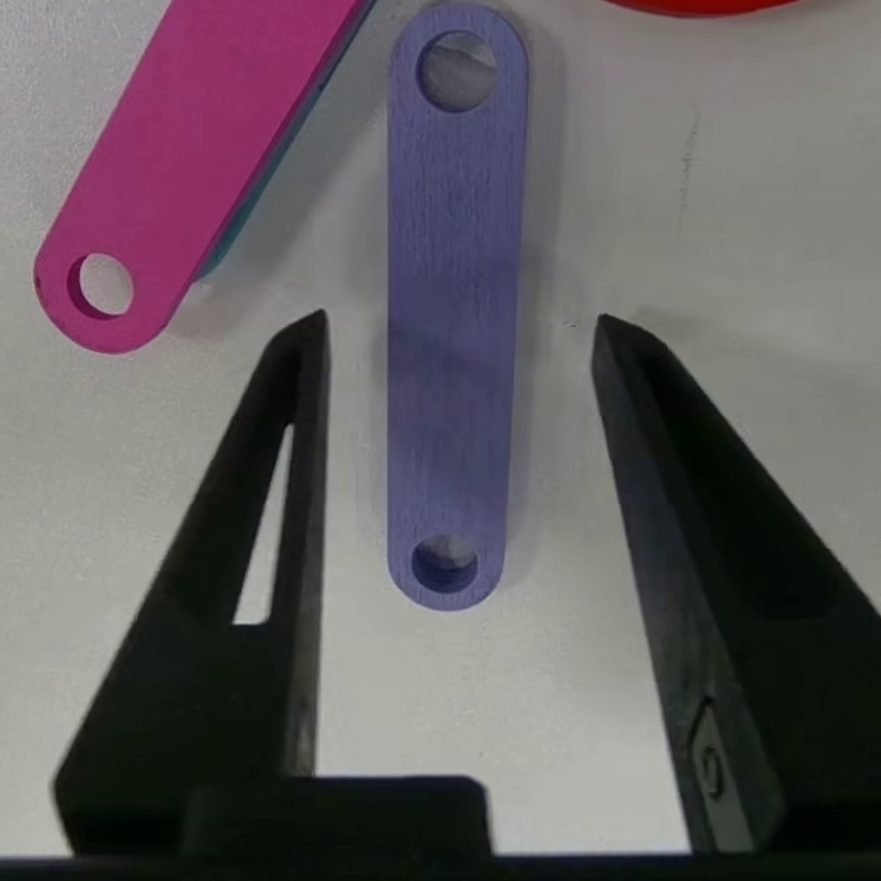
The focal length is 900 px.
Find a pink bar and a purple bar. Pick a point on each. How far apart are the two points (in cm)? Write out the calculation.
Pink bar: at (236, 90), depth ≈ 11.6 cm
Purple bar: at (453, 299), depth ≈ 12.7 cm
Difference in the image plane ≈ 3.9 cm
Depth difference = 12.7 - 11.6 = 1.1 cm
Straight-line distance = √(difference in the image plane² + depth difference²) = √(3.9² + 1.1²) = 4.1 cm
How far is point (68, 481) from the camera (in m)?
0.15
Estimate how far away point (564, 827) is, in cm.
15.9
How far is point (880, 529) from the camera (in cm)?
13.5
